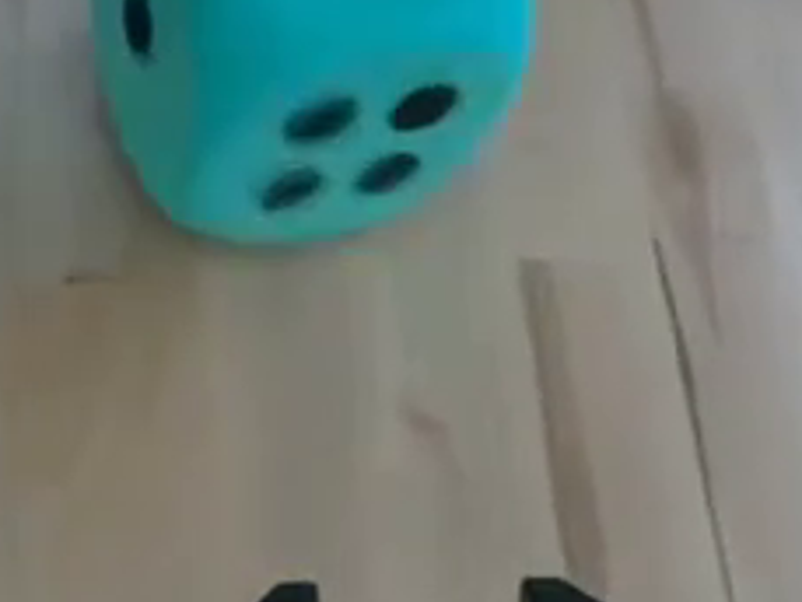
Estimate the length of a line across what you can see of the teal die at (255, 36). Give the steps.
Real span ≈ 9.9 cm
Endpoints: (96, 36), (530, 36)
Span in pixels = 530 − 96 = 434 px
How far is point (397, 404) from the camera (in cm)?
28.8
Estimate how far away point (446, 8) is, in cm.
23.3
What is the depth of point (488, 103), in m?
0.26
